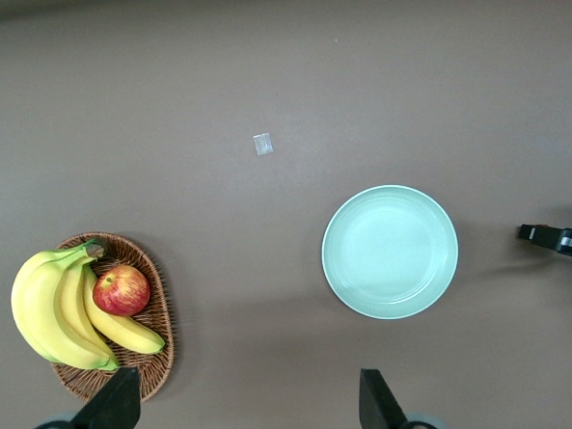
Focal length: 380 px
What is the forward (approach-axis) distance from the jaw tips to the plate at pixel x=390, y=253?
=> about 40.1 cm
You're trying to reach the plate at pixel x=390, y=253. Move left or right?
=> right
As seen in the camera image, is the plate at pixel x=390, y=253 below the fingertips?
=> no
